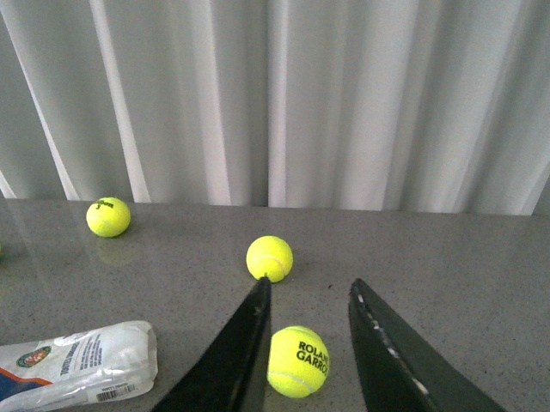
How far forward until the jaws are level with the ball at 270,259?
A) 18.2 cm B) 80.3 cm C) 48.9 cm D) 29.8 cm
D
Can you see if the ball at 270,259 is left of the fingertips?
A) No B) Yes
B
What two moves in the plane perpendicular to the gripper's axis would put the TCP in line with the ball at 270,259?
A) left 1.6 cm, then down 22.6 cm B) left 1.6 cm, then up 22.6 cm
A
